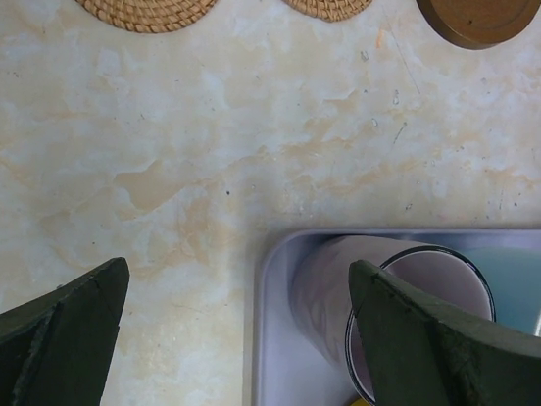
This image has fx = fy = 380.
- How far sideways must you move the gripper to be aligned with the tray at pixel <302, 393> in cm? No need to be exact. Spell it out.
- Right by five centimetres
